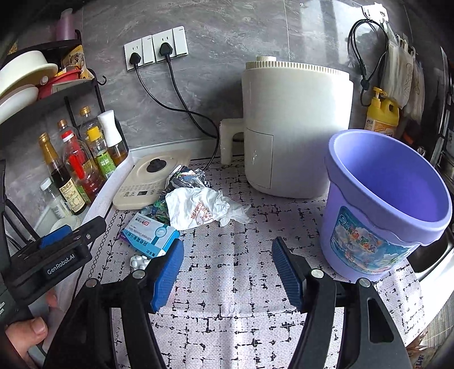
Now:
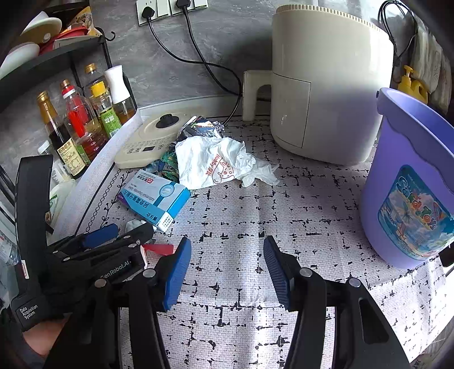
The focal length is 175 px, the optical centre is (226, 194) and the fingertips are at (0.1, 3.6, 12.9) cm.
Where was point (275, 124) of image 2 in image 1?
[247, 169]
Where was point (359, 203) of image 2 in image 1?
[320, 232]
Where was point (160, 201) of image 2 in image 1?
[156, 240]
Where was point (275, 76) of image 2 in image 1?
[246, 128]
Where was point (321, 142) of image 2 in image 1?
[286, 183]
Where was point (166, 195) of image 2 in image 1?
[160, 236]
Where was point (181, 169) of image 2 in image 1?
[171, 214]
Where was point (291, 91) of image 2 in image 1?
[258, 142]
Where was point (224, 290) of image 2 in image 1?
[208, 306]
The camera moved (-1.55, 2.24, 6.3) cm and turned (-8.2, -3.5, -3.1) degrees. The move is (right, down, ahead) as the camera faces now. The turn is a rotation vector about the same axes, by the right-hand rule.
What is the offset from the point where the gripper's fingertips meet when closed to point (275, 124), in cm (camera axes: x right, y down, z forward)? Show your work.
In image 1: (247, 169)
Lens distortion: too large to triangulate
Depth: about 27.6 cm
Right of the camera: about 8.4 cm
Down from the camera: about -12.0 cm
From the fingertips = (right, down, depth) - fingertips = (8.4, -12.0, 27.6) - (0.1, 3.6, 12.9) = (8.3, -15.6, 14.7) cm
Between the fingers? no
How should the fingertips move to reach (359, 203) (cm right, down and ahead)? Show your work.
In image 1: (320, 232)
Lens distortion: too large to triangulate
Depth: about 19.4 cm
Right of the camera: about 18.8 cm
Down from the camera: about 1.3 cm
From the fingertips = (right, down, depth) - fingertips = (18.8, 1.3, 19.4) - (0.1, 3.6, 12.9) = (18.7, -2.3, 6.5) cm
Between the fingers? no
